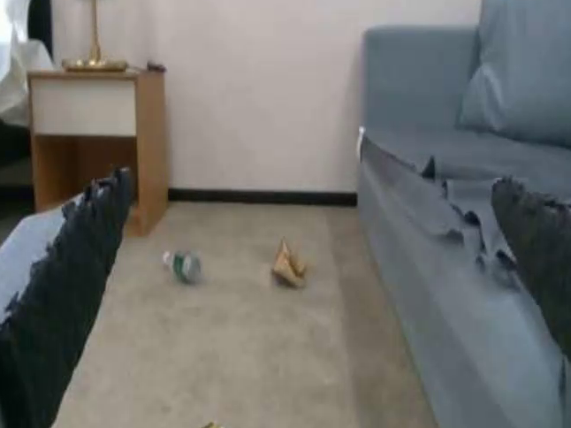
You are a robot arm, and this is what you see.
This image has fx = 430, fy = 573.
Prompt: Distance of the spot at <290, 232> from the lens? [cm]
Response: 164 cm

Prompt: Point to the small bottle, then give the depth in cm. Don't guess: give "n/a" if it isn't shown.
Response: <184, 267>, 123 cm

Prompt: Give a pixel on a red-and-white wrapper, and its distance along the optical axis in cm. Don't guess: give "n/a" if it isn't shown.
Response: n/a

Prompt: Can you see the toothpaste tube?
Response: No

